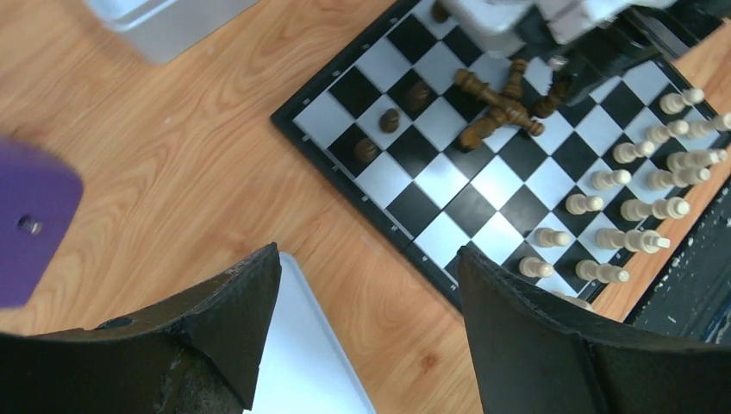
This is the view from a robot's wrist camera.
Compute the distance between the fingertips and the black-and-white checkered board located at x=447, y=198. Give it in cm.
Something like 15.6 cm.
